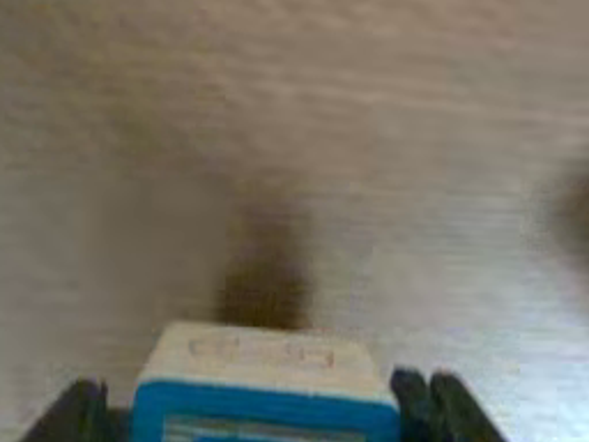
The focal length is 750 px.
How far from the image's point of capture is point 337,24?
0.416ft

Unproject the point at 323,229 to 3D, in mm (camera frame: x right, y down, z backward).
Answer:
(5, 1, -132)

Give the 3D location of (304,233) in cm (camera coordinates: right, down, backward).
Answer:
(0.1, 0.2, -13.2)

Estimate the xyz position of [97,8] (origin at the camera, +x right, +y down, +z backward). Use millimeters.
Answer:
(-33, -36, -121)

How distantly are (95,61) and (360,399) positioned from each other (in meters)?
0.07

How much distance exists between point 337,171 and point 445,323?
3.3 cm

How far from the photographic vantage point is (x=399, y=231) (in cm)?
13.3

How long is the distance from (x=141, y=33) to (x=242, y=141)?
0.083ft

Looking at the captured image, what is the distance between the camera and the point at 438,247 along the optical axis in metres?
0.13

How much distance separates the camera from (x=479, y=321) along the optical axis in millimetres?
137

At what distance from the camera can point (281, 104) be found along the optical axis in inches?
5.03

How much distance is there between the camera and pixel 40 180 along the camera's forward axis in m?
0.12

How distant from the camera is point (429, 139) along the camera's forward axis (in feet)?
0.43

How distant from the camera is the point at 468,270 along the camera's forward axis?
13.5cm

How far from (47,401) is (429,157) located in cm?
7.9

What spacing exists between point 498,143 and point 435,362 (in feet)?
0.13

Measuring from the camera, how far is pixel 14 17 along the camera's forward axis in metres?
0.12
